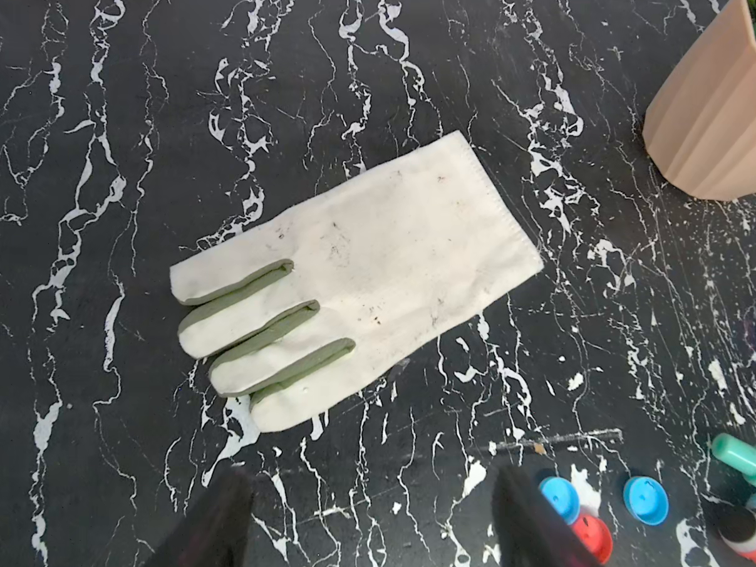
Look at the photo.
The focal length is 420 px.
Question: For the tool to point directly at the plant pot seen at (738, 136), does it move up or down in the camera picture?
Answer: Up

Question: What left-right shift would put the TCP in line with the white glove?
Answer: Right 0.5 centimeters

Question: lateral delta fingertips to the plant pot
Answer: Right 24.7 centimeters

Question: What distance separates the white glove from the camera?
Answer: 31.4 centimeters

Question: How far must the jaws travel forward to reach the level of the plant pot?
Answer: 22.6 centimeters

